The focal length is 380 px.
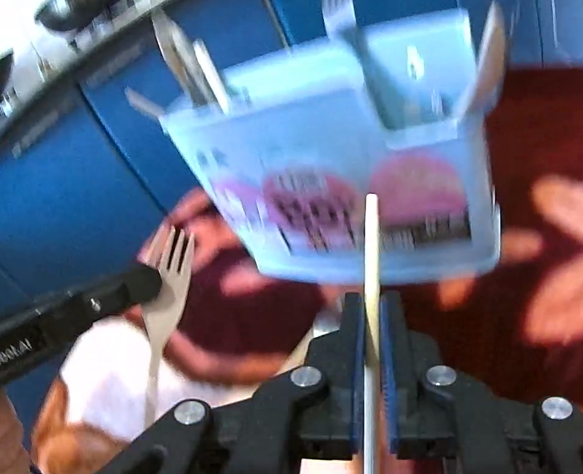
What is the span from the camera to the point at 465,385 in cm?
7.3

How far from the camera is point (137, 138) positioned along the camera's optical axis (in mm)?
647

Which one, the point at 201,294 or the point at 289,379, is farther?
the point at 201,294

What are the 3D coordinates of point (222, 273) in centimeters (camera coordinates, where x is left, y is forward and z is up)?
(6.0, 32.2, -3.2)

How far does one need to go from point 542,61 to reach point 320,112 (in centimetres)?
127.0

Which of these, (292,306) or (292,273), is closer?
(292,306)

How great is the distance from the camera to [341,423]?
71 millimetres

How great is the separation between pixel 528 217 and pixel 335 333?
0.19 m

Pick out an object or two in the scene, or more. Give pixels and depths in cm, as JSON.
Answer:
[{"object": "thin pale utensil", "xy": [371, 249], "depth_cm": 12.9}]

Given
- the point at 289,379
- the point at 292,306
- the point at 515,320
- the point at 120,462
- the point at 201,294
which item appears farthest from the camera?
the point at 201,294

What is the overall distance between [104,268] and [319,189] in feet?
2.25

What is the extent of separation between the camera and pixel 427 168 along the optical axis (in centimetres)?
17.2

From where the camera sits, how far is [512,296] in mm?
185

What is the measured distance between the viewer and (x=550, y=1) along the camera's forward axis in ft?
2.78

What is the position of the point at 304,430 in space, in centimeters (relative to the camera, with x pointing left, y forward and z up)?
(-0.1, 7.2, -4.0)

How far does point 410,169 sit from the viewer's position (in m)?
0.18

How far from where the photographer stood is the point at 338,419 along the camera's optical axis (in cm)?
7.2

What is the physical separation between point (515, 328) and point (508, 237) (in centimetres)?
7.0
